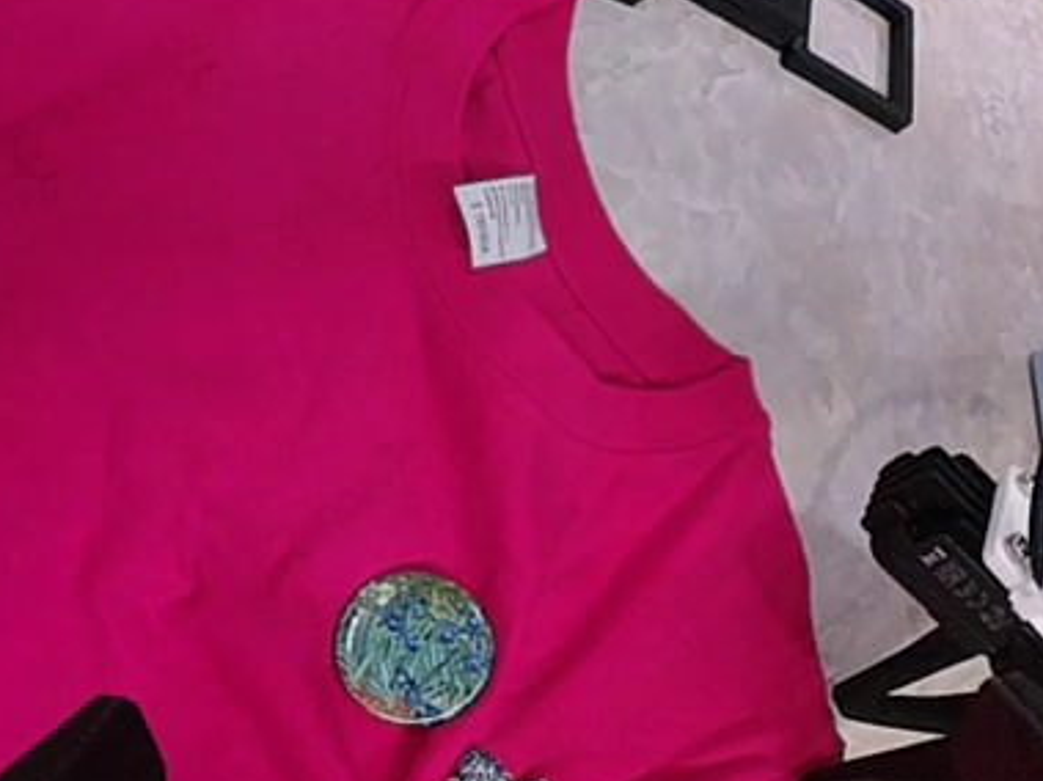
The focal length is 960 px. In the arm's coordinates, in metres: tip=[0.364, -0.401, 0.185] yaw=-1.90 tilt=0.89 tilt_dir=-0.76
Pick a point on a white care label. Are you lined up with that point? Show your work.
White care label: pixel (502, 218)
Spot straight below the gripper: (251, 652)
Offset right in the picture ≈ 0.062 m
Offset up in the picture ≈ 0.127 m
Picture right, in the arm's axes = (cos(yaw), sin(yaw)) = (cos(-1.90), sin(-1.90)) = (-0.323, -0.946)
Picture up, in the arm's axes = (-sin(yaw), cos(yaw)) = (0.946, -0.323)
Move = offset right * picture right + offset up * picture up = 0.062 * (-0.323, -0.946) + 0.127 * (0.946, -0.323) = (0.100, -0.100) m
Target = tip + move = (0.364, -0.401) + (0.100, -0.100) = (0.464, -0.501) m
Length of the move = sqrt(0.100^2 + (-0.100)^2) = 0.141 m
Lined up (within 0.02 m)? 0.141 >= 0.02, so no
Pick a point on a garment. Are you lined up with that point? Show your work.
Garment: pixel (86, 347)
Spot straight below the gripper: (251, 652)
Offset right in the picture ≈ -0.051 m
Offset up in the picture ≈ 0.077 m
Picture right, in the arm's axes = (cos(yaw), sin(yaw)) = (cos(-1.90), sin(-1.90)) = (-0.323, -0.946)
Picture up, in the arm's axes = (-sin(yaw), cos(yaw)) = (0.946, -0.323)
Move = offset right * picture right + offset up * picture up = -0.051 * (-0.323, -0.946) + 0.077 * (0.946, -0.323) = (0.089, 0.023) m
Target = tip + move = (0.364, -0.401) + (0.089, 0.023) = (0.453, -0.378) m
Length of the move = sqrt(0.089^2 + 0.023^2) = 0.092 m
Lined up (within 0.02 m)? 0.092 >= 0.02, so no
